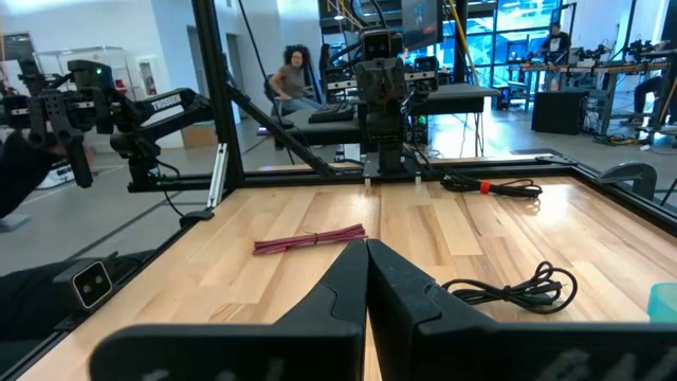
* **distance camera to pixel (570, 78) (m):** 4.34
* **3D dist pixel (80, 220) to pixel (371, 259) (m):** 3.60
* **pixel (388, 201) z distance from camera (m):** 0.66
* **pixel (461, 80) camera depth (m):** 1.40
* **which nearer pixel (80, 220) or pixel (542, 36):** pixel (80, 220)
